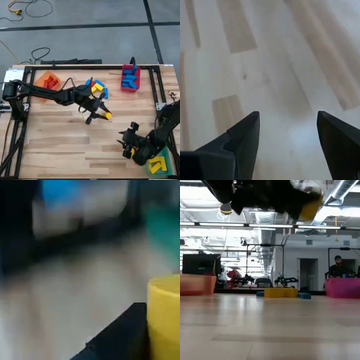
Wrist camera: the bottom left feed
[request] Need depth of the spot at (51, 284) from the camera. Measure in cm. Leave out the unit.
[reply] 45.9
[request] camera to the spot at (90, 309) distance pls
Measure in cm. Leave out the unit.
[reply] 40.9
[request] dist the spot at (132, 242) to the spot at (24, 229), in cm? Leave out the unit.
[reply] 14.7
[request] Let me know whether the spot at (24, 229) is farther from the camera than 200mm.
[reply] Yes.
